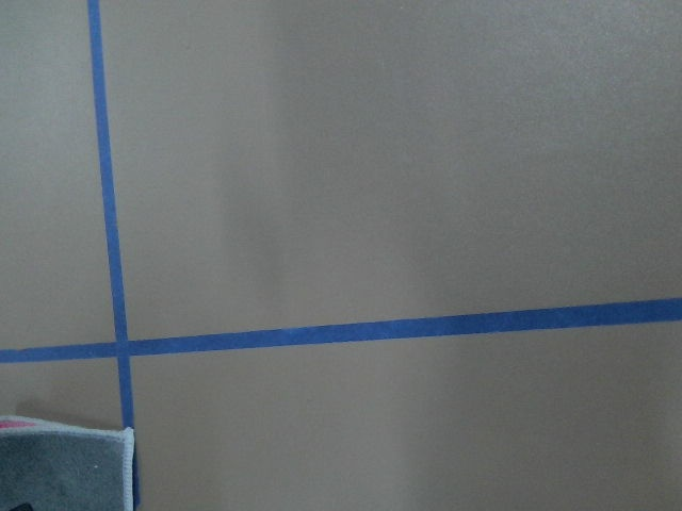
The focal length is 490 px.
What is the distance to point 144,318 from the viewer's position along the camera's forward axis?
1.056 feet

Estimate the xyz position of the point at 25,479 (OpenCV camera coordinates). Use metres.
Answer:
(-0.223, 0.160, 0.344)

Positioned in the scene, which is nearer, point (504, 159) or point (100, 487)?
point (504, 159)

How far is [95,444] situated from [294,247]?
0.192 metres

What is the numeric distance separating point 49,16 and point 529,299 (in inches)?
15.08

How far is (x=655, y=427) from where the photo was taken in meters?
0.224

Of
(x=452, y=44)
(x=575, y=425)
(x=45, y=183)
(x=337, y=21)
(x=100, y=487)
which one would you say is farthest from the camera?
(x=45, y=183)

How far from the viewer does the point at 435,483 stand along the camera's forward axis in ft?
0.841

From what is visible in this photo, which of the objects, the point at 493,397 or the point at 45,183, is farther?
the point at 45,183

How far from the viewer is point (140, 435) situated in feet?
1.047

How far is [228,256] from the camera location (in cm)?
30.2

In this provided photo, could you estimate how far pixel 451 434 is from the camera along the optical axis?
0.834ft

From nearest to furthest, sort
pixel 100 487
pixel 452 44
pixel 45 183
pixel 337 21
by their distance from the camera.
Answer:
pixel 452 44 → pixel 337 21 → pixel 100 487 → pixel 45 183

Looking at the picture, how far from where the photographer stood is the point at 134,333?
1.064 feet

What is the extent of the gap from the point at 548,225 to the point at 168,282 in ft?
0.747

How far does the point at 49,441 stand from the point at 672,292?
0.386 meters

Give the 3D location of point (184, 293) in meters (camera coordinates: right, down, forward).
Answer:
(-0.099, 0.025, 0.312)

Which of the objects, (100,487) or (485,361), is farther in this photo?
(100,487)

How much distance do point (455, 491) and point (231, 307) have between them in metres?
0.161

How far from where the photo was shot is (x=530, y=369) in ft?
0.795

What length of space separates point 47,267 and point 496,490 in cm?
32.7

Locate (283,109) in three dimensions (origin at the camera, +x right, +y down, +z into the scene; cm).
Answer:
(-3.4, -8.6, 29.2)

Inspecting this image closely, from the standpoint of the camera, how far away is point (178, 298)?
31.3 cm
